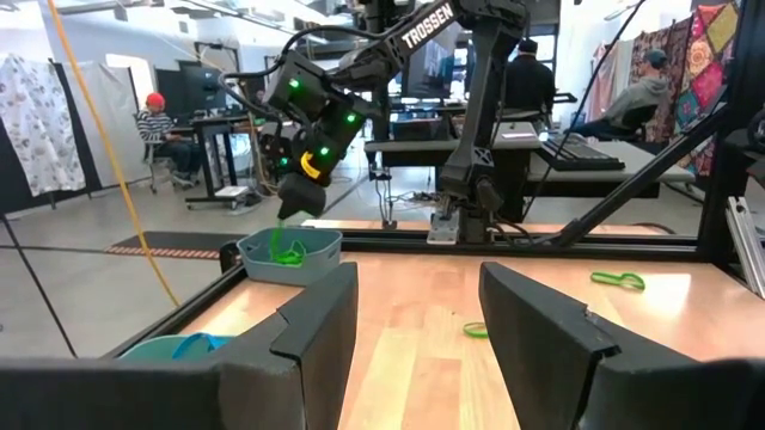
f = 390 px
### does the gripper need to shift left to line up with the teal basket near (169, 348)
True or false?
True.

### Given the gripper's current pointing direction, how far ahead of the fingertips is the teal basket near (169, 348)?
201 millimeters.

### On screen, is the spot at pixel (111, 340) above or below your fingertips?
Below.

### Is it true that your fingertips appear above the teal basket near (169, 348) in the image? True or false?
True.

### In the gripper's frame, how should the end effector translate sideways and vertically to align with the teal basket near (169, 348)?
Left: 215 millimeters, then down: 182 millimeters.

